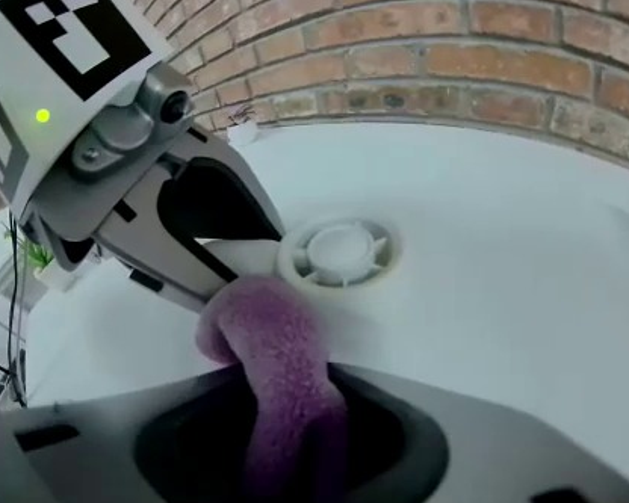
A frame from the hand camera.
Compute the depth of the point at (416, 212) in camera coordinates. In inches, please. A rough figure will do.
7 inches from the camera.
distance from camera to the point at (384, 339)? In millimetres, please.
About 117 millimetres from the camera.
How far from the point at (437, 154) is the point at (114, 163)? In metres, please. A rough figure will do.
Looks like 0.30 metres.
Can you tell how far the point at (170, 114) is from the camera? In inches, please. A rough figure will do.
Somewhere near 4 inches.
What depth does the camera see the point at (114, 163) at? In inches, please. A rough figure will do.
It's 3 inches away.
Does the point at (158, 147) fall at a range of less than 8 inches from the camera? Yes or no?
Yes.
